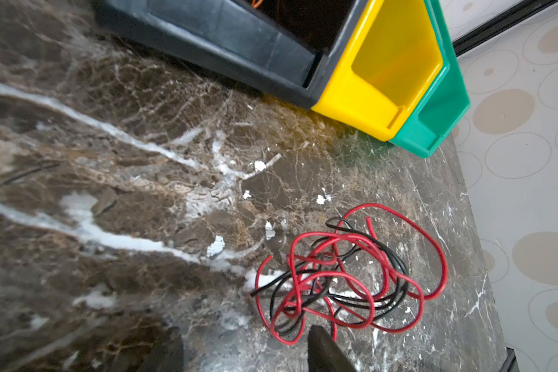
Which way should the wrist camera pan, right or left, to push the yellow bin at pixel (x=389, y=64) out of the image soonest?
left
If the robot kept only the left half of the image, would the part of the yellow bin at pixel (x=389, y=64) still be visible?
no
